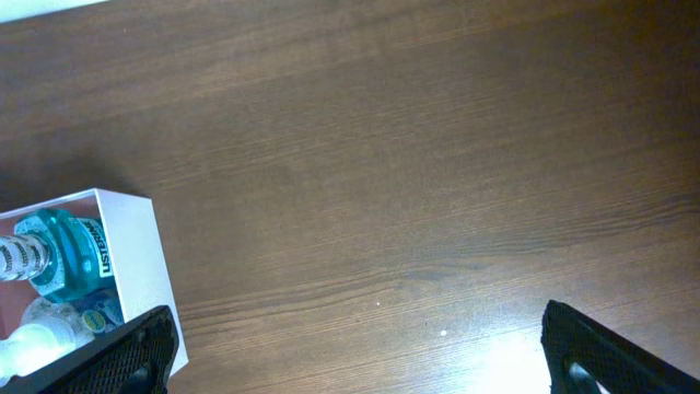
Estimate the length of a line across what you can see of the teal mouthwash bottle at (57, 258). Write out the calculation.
True size ≈ 7.5 cm
Endpoints: (57, 210), (57, 302)
Apparent size = 302 - 210 = 92 px
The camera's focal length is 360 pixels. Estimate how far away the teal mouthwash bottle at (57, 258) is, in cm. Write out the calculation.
Distance = focal length · true size / apparent size = 360 · 7.5 / 92 = 29.3 cm
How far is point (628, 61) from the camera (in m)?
0.434
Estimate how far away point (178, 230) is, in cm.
40.6
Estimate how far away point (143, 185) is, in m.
0.413
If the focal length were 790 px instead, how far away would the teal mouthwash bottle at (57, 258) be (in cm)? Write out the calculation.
Distance = focal length · true size / apparent size = 790 · 7.5 / 92 = 64.4 cm
